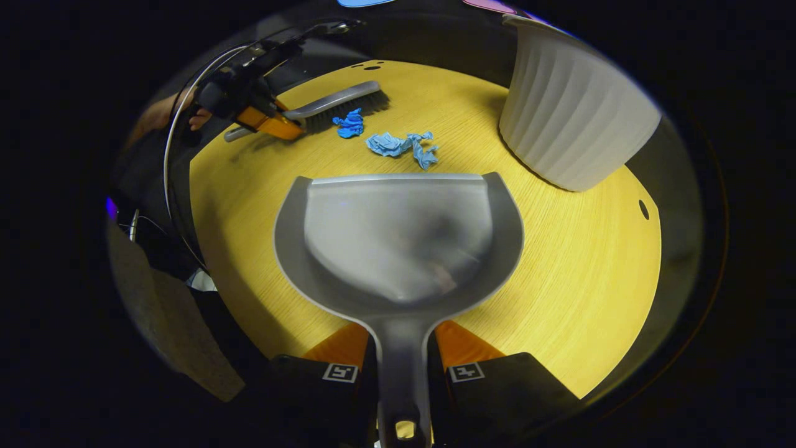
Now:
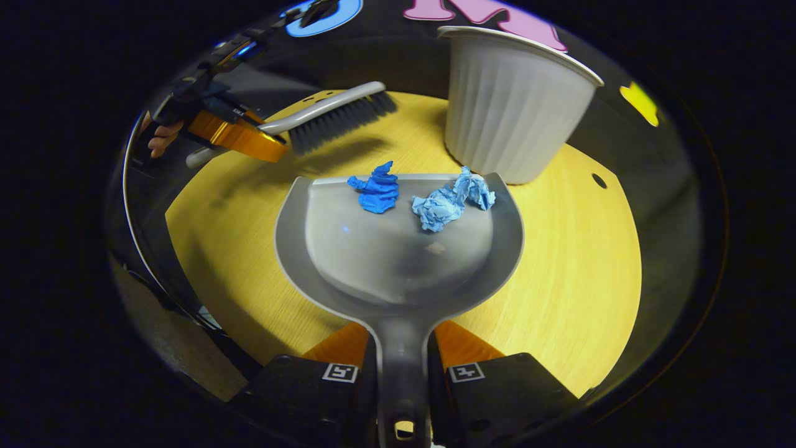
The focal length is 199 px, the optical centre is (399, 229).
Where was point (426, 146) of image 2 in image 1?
[476, 127]
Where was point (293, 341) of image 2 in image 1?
[284, 314]
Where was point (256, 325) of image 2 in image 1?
[249, 289]
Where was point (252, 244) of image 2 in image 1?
[265, 203]
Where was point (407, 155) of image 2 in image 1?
[455, 133]
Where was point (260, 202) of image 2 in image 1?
[284, 160]
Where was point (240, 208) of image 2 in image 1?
[263, 164]
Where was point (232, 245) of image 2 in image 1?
[246, 202]
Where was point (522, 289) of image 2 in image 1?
[545, 310]
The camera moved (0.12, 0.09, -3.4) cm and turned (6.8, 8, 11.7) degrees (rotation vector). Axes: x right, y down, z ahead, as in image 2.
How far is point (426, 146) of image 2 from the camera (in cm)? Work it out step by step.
Match in image 1: (476, 127)
Lens distortion: too large to triangulate
Depth by eye ≈ 30.8 cm
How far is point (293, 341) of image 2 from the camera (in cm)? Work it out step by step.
Match in image 1: (284, 314)
Lens distortion: too large to triangulate
Depth by eye ≈ 16.7 cm
